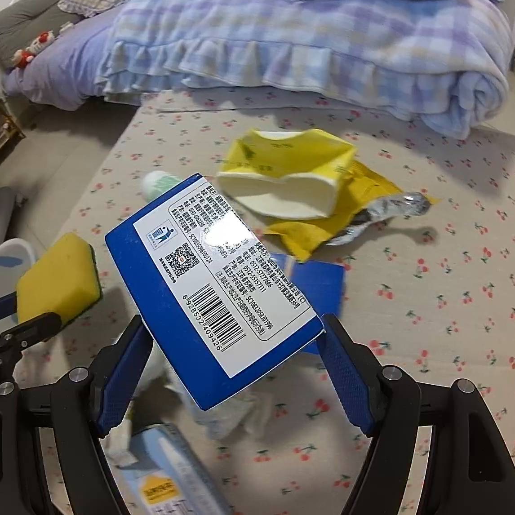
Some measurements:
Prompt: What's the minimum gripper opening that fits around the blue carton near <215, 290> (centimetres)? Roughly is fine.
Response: Somewhere near 6cm.

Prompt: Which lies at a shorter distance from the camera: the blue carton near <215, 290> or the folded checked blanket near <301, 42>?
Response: Going with the blue carton.

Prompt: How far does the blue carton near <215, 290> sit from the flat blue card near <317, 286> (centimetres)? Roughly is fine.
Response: Looks like 12cm.

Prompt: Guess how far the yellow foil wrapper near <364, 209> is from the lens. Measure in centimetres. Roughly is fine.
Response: Roughly 21cm.

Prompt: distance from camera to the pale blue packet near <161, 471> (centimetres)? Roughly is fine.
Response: 14cm, roughly.

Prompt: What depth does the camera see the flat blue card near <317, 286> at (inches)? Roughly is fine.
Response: 8in from the camera.

